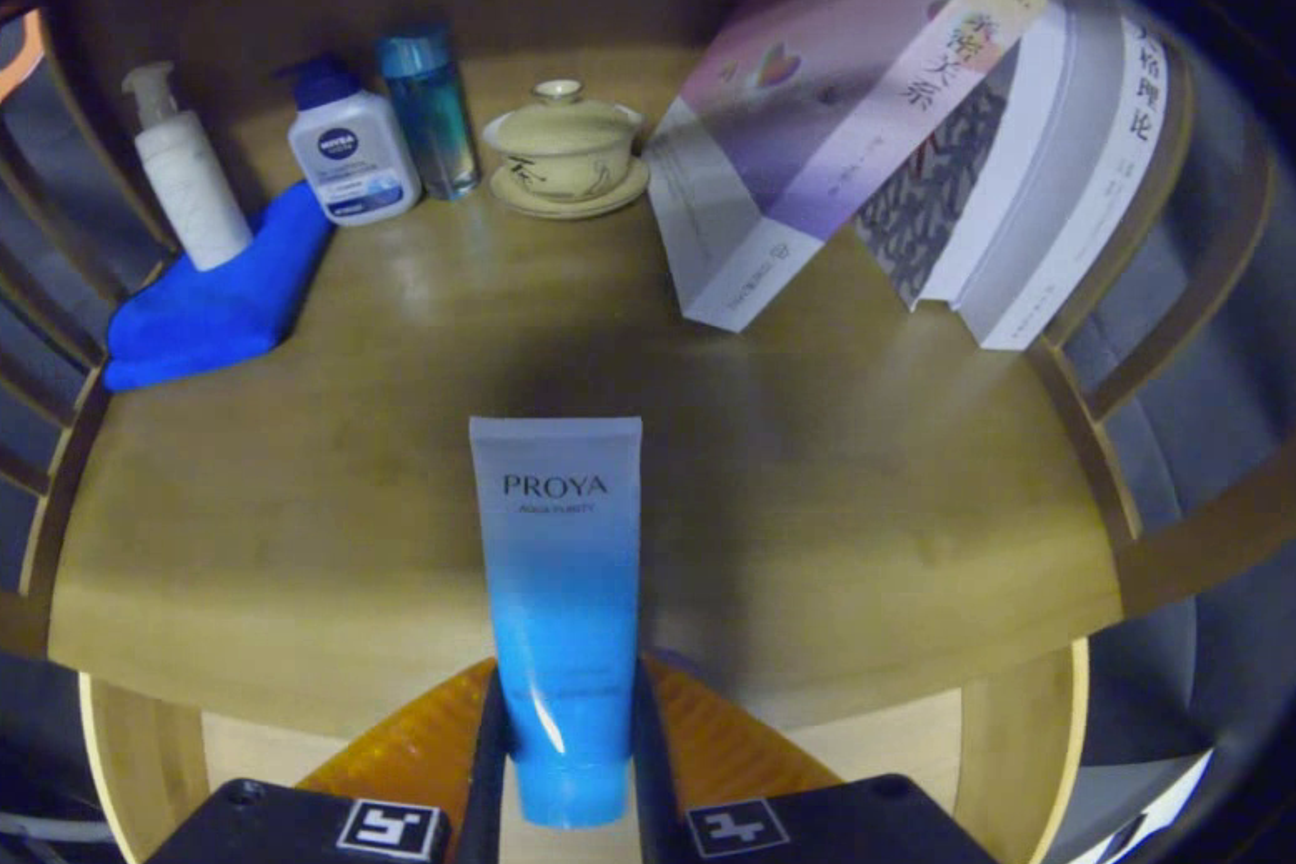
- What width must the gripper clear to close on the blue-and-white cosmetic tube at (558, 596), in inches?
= 1.2
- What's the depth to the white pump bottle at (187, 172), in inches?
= 8.1
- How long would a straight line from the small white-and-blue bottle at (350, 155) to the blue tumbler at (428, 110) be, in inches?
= 2.1
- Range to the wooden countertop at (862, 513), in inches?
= 6.9
